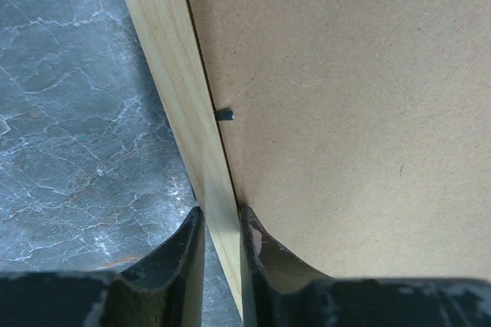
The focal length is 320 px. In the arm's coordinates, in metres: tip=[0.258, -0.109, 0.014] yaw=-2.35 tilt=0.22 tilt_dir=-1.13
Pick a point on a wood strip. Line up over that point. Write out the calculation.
Wood strip: at (160, 14)
Going straight down, the gripper lands at: (221, 206)
Gap right in the picture ≈ -0.017 m
Gap up in the picture ≈ 0.087 m
Picture right, in the arm's axes = (cos(yaw), sin(yaw)) = (cos(-2.35), sin(-2.35)) = (-0.703, -0.711)
Picture up, in the arm's axes = (-sin(yaw), cos(yaw)) = (0.711, -0.703)
Move = gap right × picture right + gap up × picture up = -0.017 × (-0.703, -0.711) + 0.087 × (0.711, -0.703) = (0.074, -0.049) m
New position = tip + move = (0.258, -0.109) + (0.074, -0.049) = (0.332, -0.158) m
Distance to move = √(0.074² + (-0.049)²) = 0.089 m
Lined up already (within 0.02 m)? 0.089 ≥ 0.02, so no
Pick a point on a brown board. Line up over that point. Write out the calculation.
Brown board: at (375, 87)
Going straight down, the gripper lands at: (221, 206)
Gap right in the picture ≈ 0.057 m
Gap up in the picture ≈ 0.060 m
Picture right, in the arm's axes = (cos(yaw), sin(yaw)) = (cos(-2.35), sin(-2.35)) = (-0.703, -0.711)
Picture up, in the arm's axes = (-sin(yaw), cos(yaw)) = (0.711, -0.703)
Move = gap right × picture right + gap up × picture up = 0.057 × (-0.703, -0.711) + 0.060 × (0.711, -0.703) = (0.003, -0.083) m
New position = tip + move = (0.258, -0.109) + (0.003, -0.083) = (0.261, -0.192) m
Distance to move = √(0.003² + (-0.083)²) = 0.083 m
Lined up already (within 0.02 m)? 0.083 ≥ 0.02, so no
